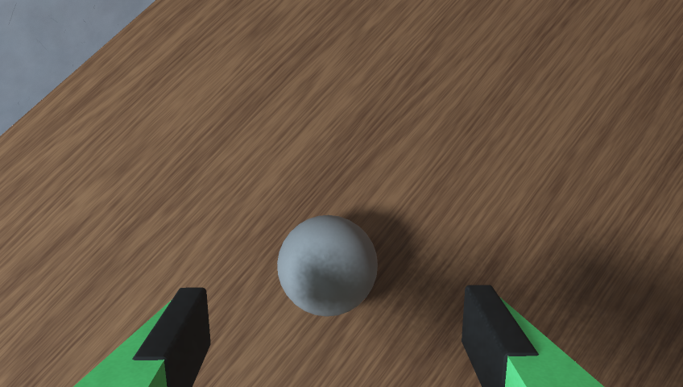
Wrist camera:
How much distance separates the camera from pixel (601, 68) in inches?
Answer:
about 9.9 inches
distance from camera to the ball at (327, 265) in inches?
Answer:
about 7.1 inches
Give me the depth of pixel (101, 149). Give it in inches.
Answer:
about 9.3 inches
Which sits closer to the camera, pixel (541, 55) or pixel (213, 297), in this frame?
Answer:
pixel (213, 297)
